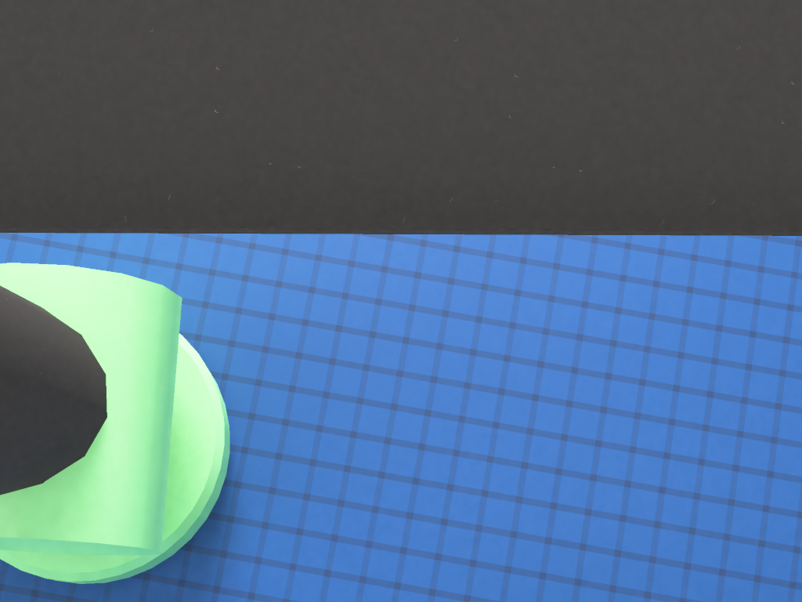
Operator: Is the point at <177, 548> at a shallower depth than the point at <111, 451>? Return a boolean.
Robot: False
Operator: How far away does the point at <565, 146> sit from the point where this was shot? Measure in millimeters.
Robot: 274 mm
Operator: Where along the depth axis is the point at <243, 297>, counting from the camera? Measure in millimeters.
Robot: 803 mm
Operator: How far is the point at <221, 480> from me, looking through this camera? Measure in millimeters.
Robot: 765 mm
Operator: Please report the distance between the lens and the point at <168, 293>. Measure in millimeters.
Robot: 683 mm
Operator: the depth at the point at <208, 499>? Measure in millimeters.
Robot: 748 mm
